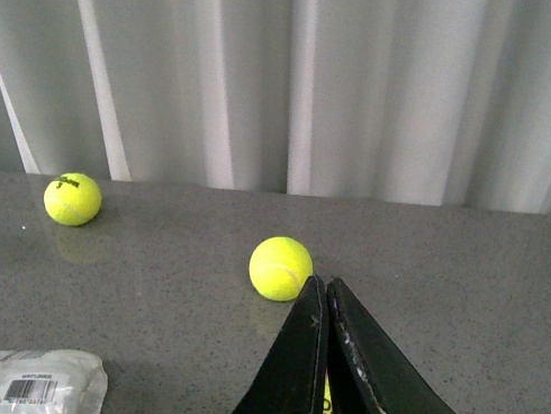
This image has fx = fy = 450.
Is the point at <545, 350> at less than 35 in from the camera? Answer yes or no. Yes
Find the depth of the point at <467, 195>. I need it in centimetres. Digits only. 69
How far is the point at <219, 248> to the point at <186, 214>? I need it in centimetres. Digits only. 9
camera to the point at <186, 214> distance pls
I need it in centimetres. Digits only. 63
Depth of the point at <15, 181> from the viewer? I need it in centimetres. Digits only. 69
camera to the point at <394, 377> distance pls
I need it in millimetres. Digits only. 69
